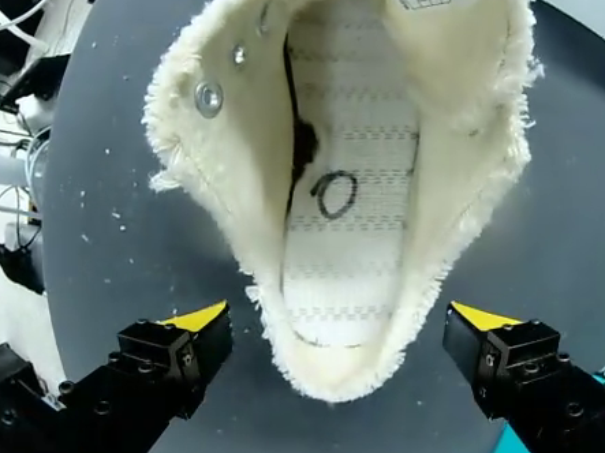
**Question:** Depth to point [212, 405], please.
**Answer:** About 6.7 inches.

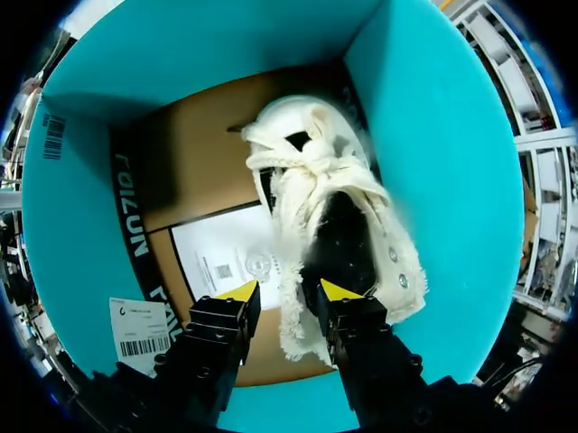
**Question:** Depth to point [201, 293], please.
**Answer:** About 7.3 inches.

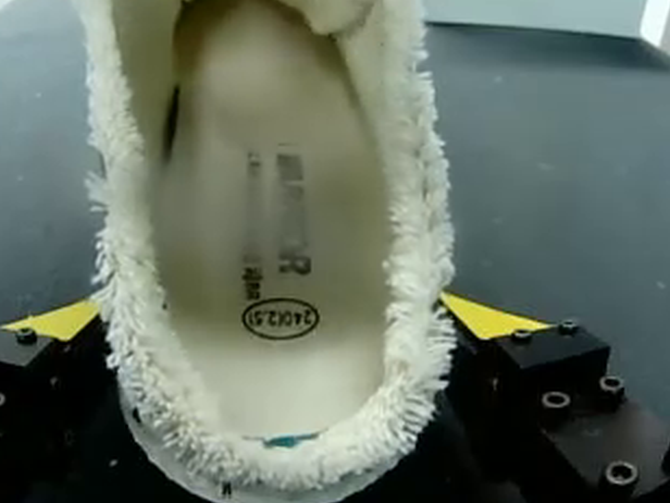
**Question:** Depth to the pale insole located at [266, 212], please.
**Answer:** About 5.1 inches.

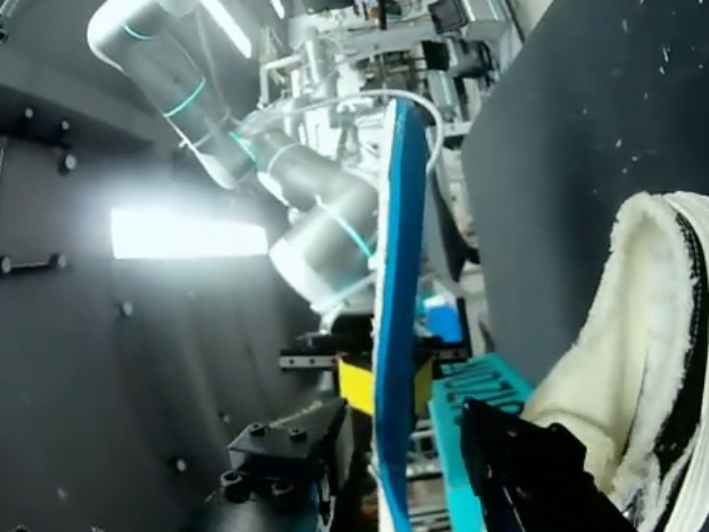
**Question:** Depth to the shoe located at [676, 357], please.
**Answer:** About 2.9 inches.

